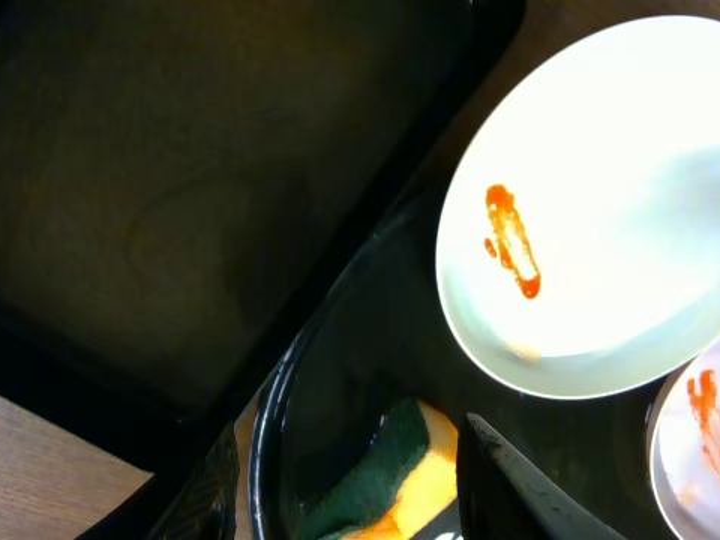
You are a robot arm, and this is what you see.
**In the left-right direction, how far is the tray at pixel (377, 354) from the fingers?**
15 mm right

**What's the forward offset of the tray at pixel (377, 354) from the fingertips along the tool axis?**
146 mm

